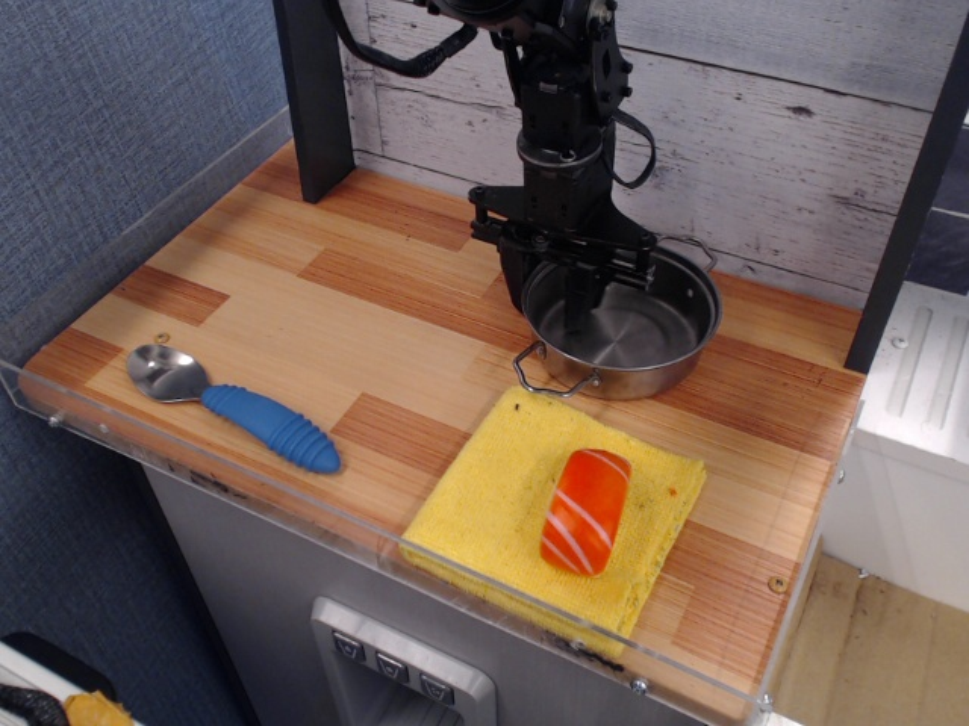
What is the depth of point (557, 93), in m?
0.404
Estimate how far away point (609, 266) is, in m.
0.466
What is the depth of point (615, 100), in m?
0.424
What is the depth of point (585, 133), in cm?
42.3
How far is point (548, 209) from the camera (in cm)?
45.2
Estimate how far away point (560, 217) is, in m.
0.451
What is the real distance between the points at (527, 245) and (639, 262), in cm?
6.2
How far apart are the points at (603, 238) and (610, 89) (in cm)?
7.3
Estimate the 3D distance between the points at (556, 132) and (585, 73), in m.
0.028
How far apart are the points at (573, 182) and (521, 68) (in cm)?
5.7
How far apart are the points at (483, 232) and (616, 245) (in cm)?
8.0
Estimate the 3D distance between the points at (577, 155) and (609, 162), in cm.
4.8
